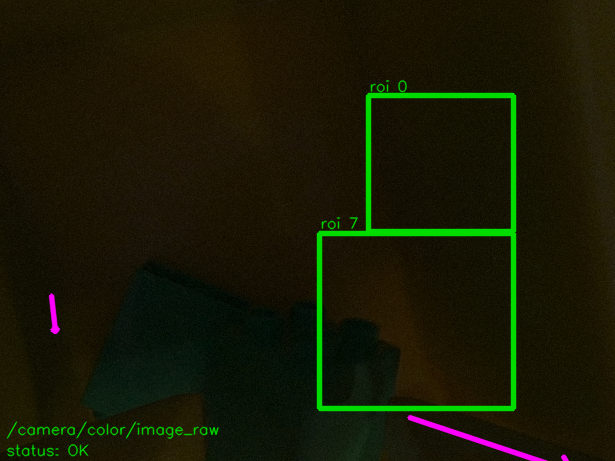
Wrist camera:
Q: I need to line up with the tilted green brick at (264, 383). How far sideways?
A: left 0.6 cm
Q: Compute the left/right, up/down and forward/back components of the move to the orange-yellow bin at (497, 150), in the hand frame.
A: right 3.3 cm, up 5.4 cm and forward 0.8 cm
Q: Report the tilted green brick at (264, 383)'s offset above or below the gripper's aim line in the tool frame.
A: up 0.5 cm
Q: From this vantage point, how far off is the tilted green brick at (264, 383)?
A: about 9.6 cm
